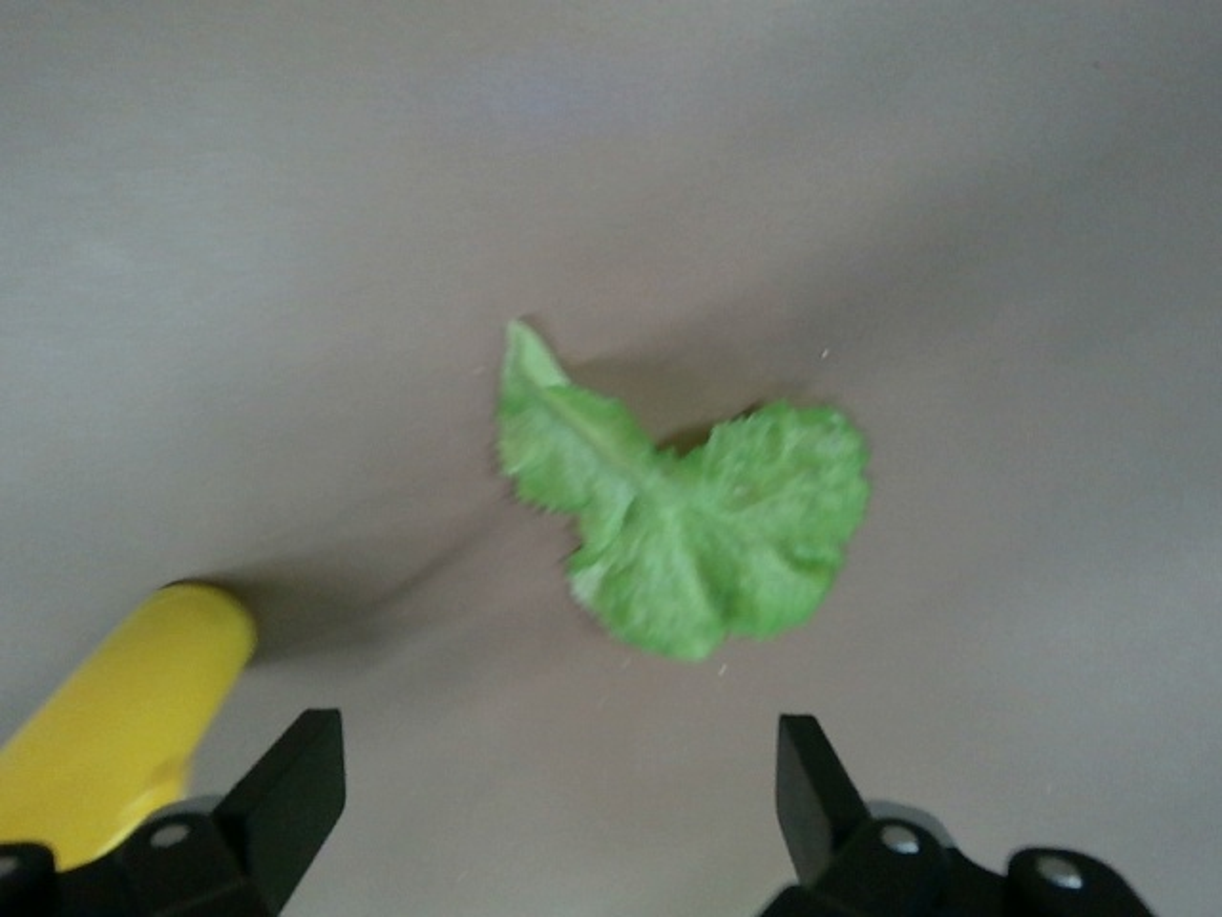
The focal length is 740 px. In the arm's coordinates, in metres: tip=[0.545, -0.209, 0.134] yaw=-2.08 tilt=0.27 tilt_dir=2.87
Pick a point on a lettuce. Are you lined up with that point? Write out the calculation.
Lettuce: at (678, 516)
Spot straight below the gripper: (561, 490)
Error right in the picture ≈ 0.046 m
Error up in the picture ≈ -0.012 m
Picture right, in the arm's axes = (cos(yaw), sin(yaw)) = (cos(-2.08), sin(-2.08)) = (-0.487, -0.873)
Picture up, in the arm's axes = (-sin(yaw), cos(yaw)) = (0.873, -0.487)
Move = error right × picture right + error up × picture up = 0.046 × (-0.487, -0.873) + (-0.012) × (0.873, -0.487) = (-0.033, -0.034) m
New position = tip + move = (0.545, -0.209) + (-0.033, -0.034) = (0.512, -0.243) m
Distance to move = √((-0.033)² + (-0.034)²) = 0.047 m
Lined up (within 0.02 m)? 0.047 ≥ 0.02, so no
